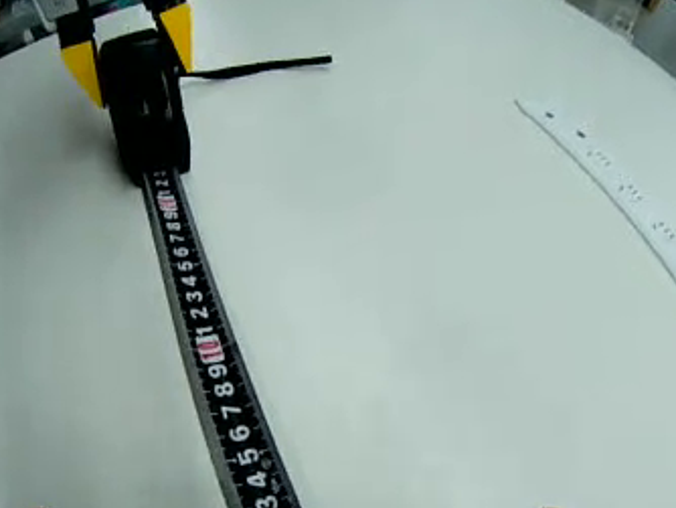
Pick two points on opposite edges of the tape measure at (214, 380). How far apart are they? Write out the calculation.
True span ≈ 2.4 cm
Edge pixels: (193, 389), (246, 369)
Span in the image = sqrt((246 - 193)^2 + (389 - 369)^2) = 57 px
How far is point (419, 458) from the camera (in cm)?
16.6
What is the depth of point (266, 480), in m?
0.152
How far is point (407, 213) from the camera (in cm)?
23.5
